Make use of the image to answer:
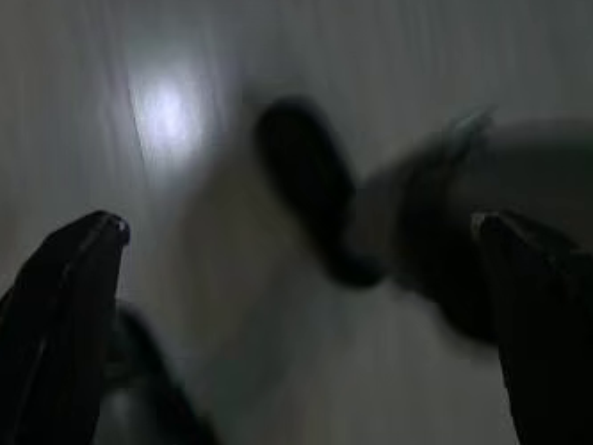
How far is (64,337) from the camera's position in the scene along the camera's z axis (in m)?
0.081

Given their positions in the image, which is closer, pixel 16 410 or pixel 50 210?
pixel 16 410

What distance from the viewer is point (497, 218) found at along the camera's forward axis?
4.40 inches

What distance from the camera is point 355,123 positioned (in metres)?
0.661

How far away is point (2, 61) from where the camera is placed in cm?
56.1

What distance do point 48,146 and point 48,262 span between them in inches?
20.81

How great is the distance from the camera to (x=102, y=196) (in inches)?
23.63

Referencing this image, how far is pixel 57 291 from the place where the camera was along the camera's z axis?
0.081 meters

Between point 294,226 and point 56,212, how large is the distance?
208 millimetres

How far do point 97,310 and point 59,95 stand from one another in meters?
0.526

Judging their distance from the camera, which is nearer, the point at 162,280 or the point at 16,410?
the point at 16,410

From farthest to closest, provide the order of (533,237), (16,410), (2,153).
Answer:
(2,153), (533,237), (16,410)

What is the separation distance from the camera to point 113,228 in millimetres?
106

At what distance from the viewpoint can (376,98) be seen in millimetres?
663

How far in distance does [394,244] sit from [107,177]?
0.309 meters

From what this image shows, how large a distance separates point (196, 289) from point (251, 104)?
0.168 m

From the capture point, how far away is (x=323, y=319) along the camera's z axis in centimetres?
67.2

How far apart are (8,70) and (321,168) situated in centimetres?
27.7

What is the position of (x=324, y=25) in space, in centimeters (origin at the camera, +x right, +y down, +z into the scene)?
(2.5, -17.6, 64.0)

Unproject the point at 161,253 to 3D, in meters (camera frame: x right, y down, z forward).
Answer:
(-0.117, 0.027, 0.623)

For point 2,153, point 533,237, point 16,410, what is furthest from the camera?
point 2,153

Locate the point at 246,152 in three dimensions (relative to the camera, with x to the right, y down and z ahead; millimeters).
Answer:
(-44, -62, 633)

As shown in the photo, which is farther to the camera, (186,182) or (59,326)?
(186,182)
